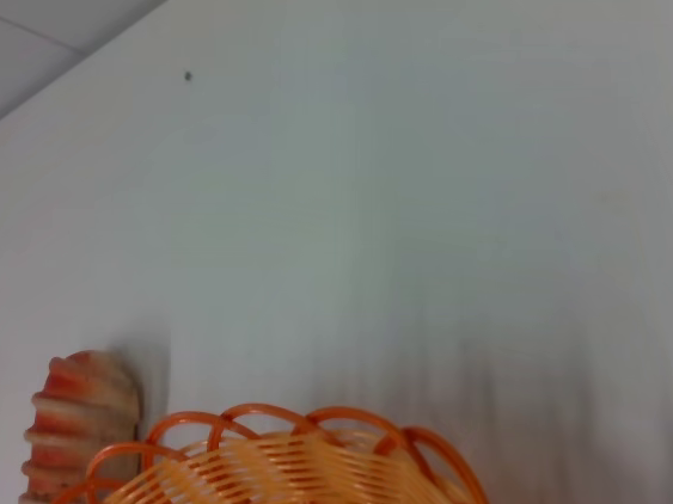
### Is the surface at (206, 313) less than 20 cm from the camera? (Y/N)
N

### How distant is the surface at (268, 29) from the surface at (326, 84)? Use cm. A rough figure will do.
~6 cm

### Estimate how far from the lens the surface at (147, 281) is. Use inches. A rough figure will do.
~15 in

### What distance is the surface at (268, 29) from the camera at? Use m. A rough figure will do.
~0.35 m

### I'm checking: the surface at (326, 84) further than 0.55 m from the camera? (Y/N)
N

